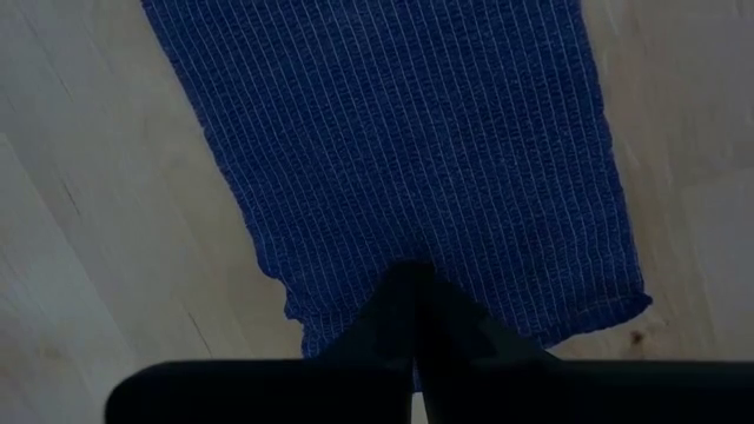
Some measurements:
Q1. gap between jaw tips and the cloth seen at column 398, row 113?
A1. 0.05 m

